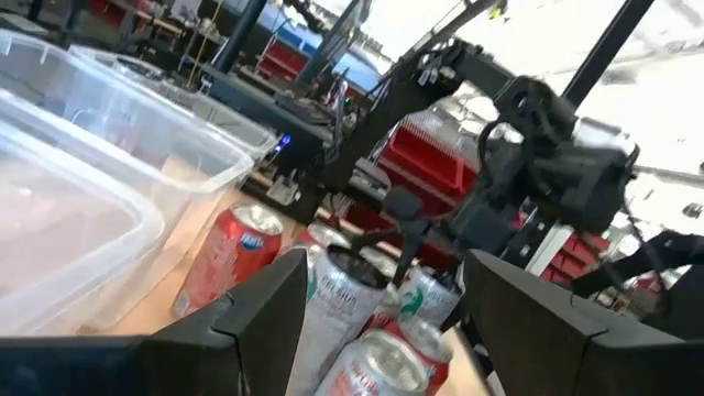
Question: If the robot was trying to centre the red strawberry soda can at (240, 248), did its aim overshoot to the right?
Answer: Yes.

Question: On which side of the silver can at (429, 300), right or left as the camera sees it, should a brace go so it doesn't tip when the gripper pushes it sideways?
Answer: Right.

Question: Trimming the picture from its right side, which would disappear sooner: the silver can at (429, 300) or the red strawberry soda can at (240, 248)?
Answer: The silver can.

